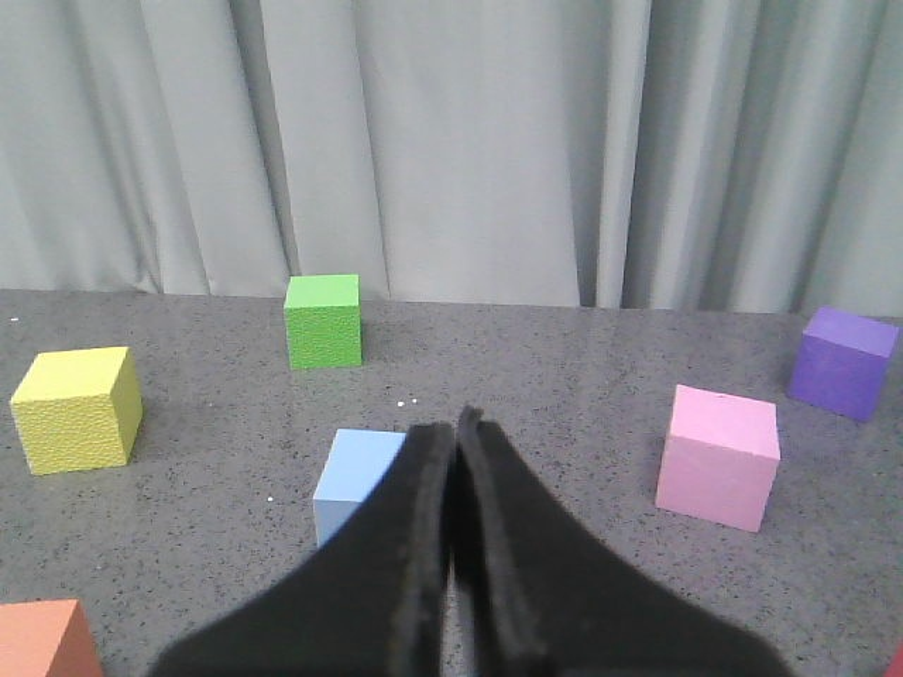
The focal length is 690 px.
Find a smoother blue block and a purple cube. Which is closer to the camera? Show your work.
Smoother blue block: pixel (361, 454), depth ≈ 40.2 cm
Purple cube: pixel (844, 349), depth ≈ 52.7 cm
Compare the depths: 40.2 < 52.7
Closer to the camera: smoother blue block
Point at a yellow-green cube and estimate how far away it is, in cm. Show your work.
Pixel: (76, 401)
Endpoints: (14, 417), (142, 402)
Span in pixels = √((142 − 14)² + (417 − 402)²) = 129 px
Actual span ≈ 8.7 cm
Depth = focal length × actual span ÷ span in pixels = 690 × 8.7 ÷ 129 = 46.5 cm
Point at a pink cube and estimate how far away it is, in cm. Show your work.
Pixel: (723, 450)
Endpoints: (709, 520), (733, 395)
Span in pixels = √((733 − 709)² + (520 − 395)²) = 127 px
Actual span ≈ 8.2 cm
Depth = focal length × actual span ÷ span in pixels = 690 × 8.2 ÷ 127 = 44.6 cm
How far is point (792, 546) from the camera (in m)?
0.425
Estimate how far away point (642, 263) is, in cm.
71.8
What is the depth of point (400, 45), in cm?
62.4
